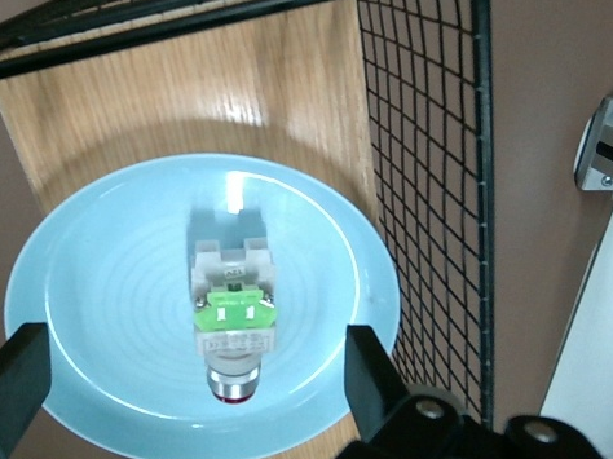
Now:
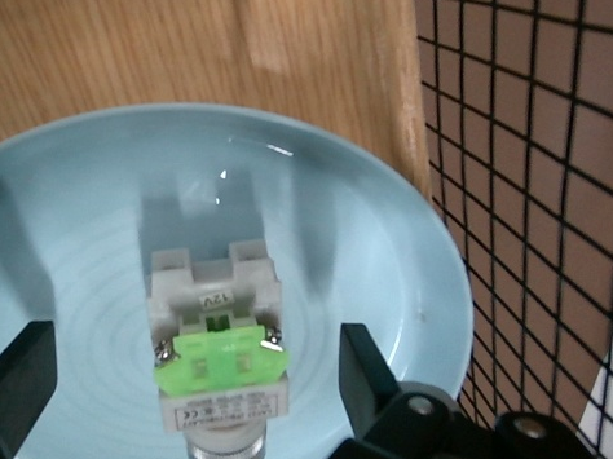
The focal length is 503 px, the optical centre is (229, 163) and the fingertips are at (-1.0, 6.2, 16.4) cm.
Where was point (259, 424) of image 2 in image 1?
[256, 357]
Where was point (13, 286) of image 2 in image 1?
[103, 259]
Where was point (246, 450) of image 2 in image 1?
[246, 375]
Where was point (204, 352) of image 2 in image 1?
[225, 304]
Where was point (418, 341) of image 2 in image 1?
[368, 315]
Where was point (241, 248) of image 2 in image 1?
[251, 242]
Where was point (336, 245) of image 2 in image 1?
[313, 245]
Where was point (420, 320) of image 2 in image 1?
[369, 301]
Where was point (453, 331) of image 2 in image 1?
[389, 308]
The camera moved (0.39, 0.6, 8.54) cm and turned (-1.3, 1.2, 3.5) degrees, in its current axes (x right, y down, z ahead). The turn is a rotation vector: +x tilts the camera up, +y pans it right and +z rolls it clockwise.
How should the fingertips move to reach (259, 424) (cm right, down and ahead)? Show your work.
In image 1: (256, 357)
Lens distortion: small
Without the rotation = (256, 357) rotated by (1.3, -1.2, -3.5) degrees = (257, 342)
Disparity in y = 342 - 424 = -82 px
Pixels from centre = 342 - 163 = 179 px
Depth = (focal length · move down - pixels from centre · move ahead) / disparity = (503 · 0.6 - 179 · 8.54) / (-82) = (301.8 - 1528.66) / (-82) = -1226.86 / (-82) = 15.0 cm
Right of the camera = (x - centre x) · depth / focal length = (259 - 229) · 15.0 / 503 = 0.9 cm
Down from the camera = (y - centre y) · depth / focal length = (424 - 163) · 15.0 / 503 = 7.8 cm
Offset = (right, down, depth) - fingertips = (0.9, 7.8, 15.0) - (-1.0, 6.2, 16.4) = (1.9, 1.6, -1.4) cm
Between the fingers? maybe
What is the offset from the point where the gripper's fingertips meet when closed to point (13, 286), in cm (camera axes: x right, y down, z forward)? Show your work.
In image 1: (103, 259)
Lens distortion: small
Without the rotation = (103, 259) rotated by (1.3, -1.2, -3.5) degrees = (98, 256)
Disparity in x = 98 - 13 = 85 px
Pixels from centre = 98 - 229 = -131 px
Depth = (focal length · move right - pixels from centre · move ahead) / disparity = (503 · 0.39 - (-131) · 8.54) / 85 = (196.17 - (-1118.74)) / 85 = 1314.91 / 85 = 15.5 cm
Right of the camera = (x - centre x) · depth / focal length = (13 - 229) · 15.5 / 503 = -6.7 cm
Down from the camera = (y - centre y) · depth / focal length = (286 - 163) · 15.5 / 503 = 3.8 cm
Offset = (right, down, depth) - fingertips = (-6.7, 3.8, 15.5) - (-1.0, 6.2, 16.4) = (-5.7, -2.4, -0.9) cm
Between the fingers? no
